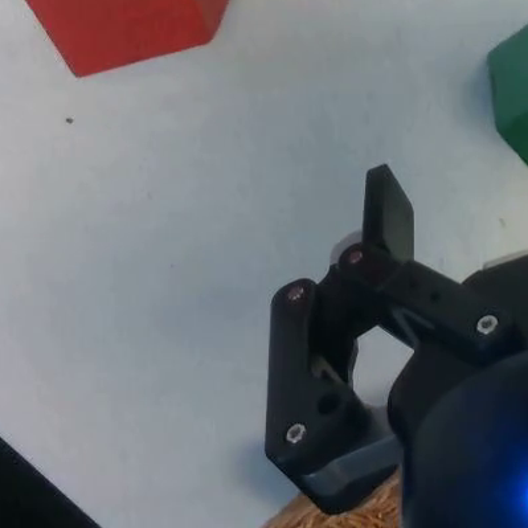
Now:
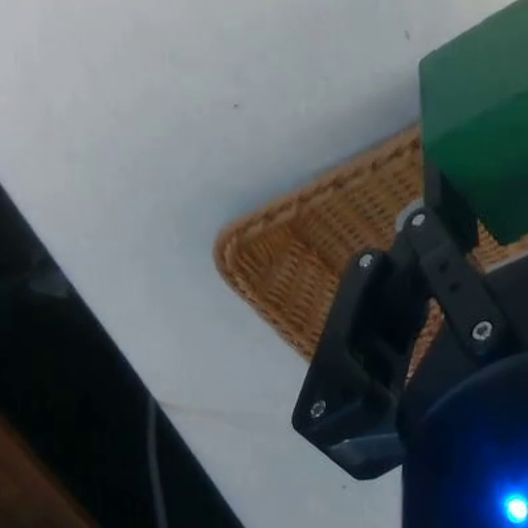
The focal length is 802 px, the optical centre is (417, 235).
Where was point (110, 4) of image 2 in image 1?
[133, 311]
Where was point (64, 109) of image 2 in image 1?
[83, 393]
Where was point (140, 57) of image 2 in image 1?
[167, 350]
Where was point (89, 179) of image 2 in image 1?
[112, 445]
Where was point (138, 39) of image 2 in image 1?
[164, 336]
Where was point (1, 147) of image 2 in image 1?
[16, 425]
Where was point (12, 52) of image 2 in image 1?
[25, 352]
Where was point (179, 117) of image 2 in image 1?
[209, 393]
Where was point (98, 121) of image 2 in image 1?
[121, 400]
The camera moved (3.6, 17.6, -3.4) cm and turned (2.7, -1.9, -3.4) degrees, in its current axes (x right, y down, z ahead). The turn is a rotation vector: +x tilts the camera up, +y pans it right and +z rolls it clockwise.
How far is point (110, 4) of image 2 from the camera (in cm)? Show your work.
In image 1: (133, 311)
Lens distortion: small
With the camera's turn undone = (133, 311) rotated by (-2.7, 1.9, 3.4) degrees = (156, 332)
Shift in y = 332 - 4 = 328 px
Pixels from centre = 332 - 235 = 97 px
Depth = (focal length × move down - pixels from centre × move ahead) / shift = (802 × 17.6 - 97 × (-3.4)) / 328 = (14115.2 - (-329.8)) / 328 = 14445 / 328 = 44.0 cm
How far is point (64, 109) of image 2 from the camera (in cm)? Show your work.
In image 1: (83, 393)
Lens distortion: small
With the camera's turn undone = (83, 393) rotated by (-2.7, 1.9, 3.4) degrees = (101, 411)
Shift in y = 411 - 109 = 302 px
Pixels from centre = 411 - 235 = 176 px
Depth = (focal length × move down - pixels from centre × move ahead) / shift = (802 × 17.6 - 176 × (-3.4)) / 302 = (14115.2 - (-598.4)) / 302 = 14713.6 / 302 = 48.7 cm
